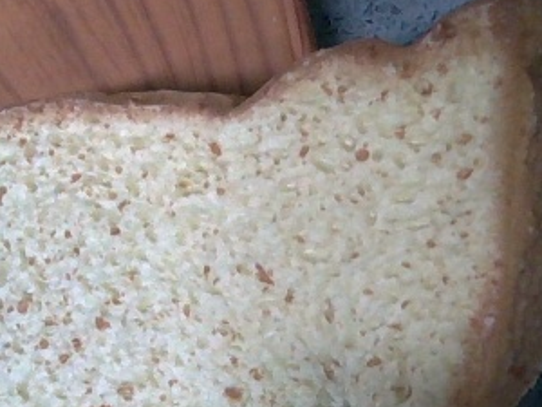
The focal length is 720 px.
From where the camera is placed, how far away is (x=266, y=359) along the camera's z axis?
96 millimetres

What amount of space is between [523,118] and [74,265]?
71 millimetres

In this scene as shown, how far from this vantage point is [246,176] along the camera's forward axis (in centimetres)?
9.9

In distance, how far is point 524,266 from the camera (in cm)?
7.8

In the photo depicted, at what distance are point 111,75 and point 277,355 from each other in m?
0.071

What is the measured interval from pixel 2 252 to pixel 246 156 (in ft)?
0.163

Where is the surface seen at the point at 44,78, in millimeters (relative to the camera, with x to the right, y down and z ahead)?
(-45, -24, 148)

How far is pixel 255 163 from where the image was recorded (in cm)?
9.8

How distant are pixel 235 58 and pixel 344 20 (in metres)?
0.020

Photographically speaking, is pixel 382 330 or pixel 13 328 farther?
pixel 13 328

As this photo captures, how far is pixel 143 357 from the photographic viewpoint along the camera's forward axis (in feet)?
0.351

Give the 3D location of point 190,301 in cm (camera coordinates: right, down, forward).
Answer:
(-1.1, 1.4, 10.3)

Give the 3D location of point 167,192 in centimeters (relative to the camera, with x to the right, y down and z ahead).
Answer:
(-1.5, -0.1, 10.6)

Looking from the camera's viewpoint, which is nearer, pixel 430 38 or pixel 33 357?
pixel 430 38

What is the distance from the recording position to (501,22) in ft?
0.267

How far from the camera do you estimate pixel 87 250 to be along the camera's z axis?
0.373 ft

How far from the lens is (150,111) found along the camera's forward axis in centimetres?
10.9

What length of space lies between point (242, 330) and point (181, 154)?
0.027 meters

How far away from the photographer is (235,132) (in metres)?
0.100
